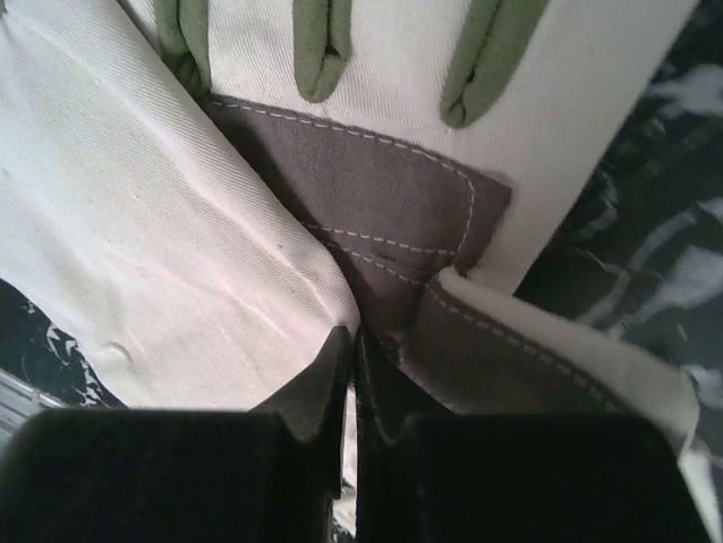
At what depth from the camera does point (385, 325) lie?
145 mm

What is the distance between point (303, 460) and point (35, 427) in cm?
2.3

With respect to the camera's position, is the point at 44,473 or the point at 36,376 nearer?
the point at 44,473

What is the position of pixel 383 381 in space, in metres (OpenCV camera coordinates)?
(0.005, 0.023, 0.094)

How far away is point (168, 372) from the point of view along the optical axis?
194mm

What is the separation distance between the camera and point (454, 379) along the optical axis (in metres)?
0.126

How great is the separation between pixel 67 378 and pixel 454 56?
261 millimetres

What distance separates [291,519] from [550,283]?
0.109 meters

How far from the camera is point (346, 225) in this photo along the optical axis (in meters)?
0.132

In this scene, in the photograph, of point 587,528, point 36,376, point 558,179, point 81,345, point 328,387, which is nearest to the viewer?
point 587,528

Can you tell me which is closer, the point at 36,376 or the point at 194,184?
the point at 194,184

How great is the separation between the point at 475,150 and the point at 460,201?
0.014m

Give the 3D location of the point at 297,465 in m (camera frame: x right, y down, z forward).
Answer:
(-0.006, 0.019, 0.043)

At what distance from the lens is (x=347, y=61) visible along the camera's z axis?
11.0cm

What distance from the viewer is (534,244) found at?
4.85 inches

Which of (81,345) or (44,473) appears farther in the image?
(81,345)

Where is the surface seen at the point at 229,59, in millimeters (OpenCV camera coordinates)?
(-35, -56, 118)

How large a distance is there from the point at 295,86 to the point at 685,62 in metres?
0.089

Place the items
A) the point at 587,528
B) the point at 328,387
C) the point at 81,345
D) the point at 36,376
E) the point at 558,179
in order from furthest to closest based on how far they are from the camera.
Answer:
the point at 36,376
the point at 81,345
the point at 558,179
the point at 328,387
the point at 587,528

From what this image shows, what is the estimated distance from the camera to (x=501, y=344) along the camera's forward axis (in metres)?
0.113

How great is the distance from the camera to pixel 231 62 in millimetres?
119

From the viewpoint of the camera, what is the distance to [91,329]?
0.646ft

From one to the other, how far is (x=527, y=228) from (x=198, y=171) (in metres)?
0.095
